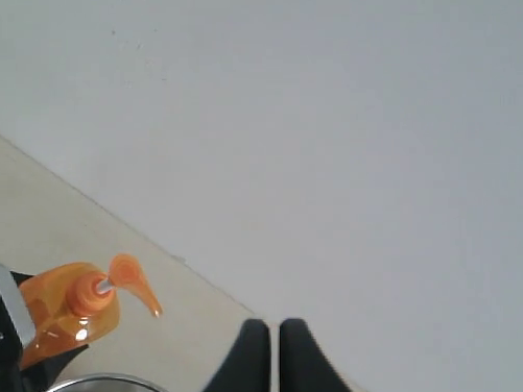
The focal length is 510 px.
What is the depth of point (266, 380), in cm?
9.1
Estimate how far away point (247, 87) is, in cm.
64.1
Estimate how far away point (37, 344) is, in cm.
44.5
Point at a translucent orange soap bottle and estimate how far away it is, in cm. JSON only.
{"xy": [70, 298], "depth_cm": 45.0}
